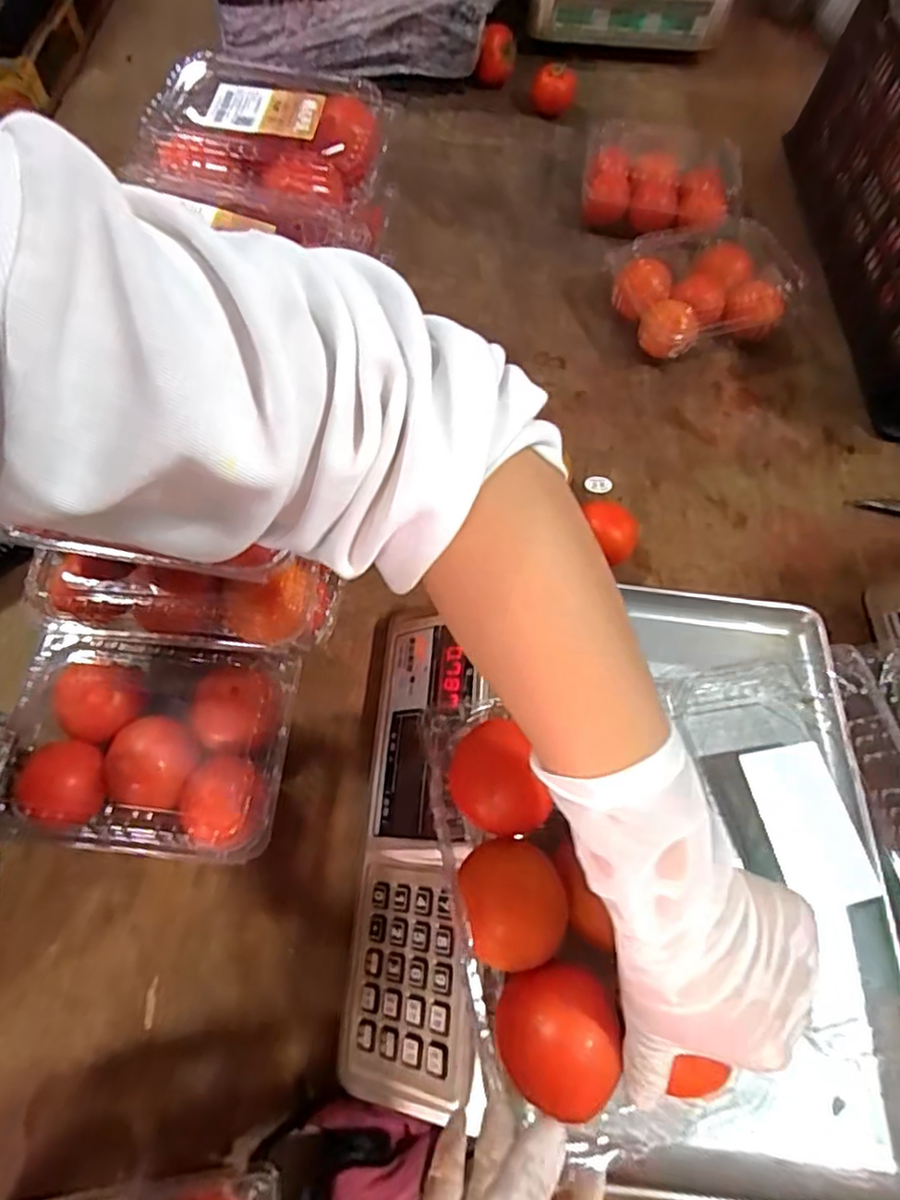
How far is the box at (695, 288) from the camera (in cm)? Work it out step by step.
Opposite edges: (613, 309), (795, 264)
Actual span ~ 22.4 cm
Span in pixels = sqrt((795 - 613)**2 + (309 - 264)**2) = 187 px
Focal length ~ 620 px
Depth = focal length * actual span / span in pixels = 620 * 22.4 / 187 = 74.3 cm
